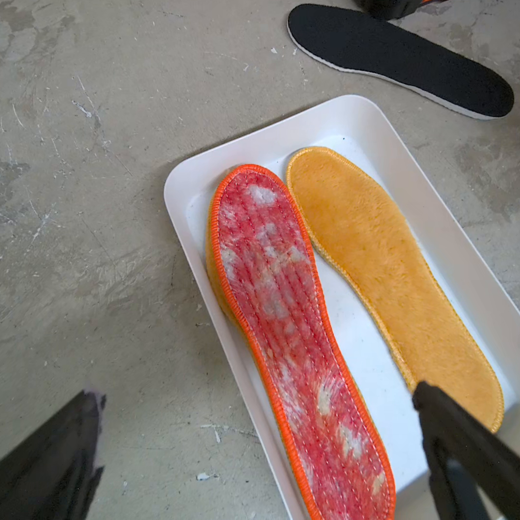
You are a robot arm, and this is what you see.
Looking through the camera, which side of the red-white insole at x=276, y=291 does the orange-yellow insole at x=382, y=266 sit on, right or left?
Answer:
right
From the camera's point of view, which way should the gripper move to get away from the orange-yellow insole at x=382, y=266, left or right?
Answer:
left
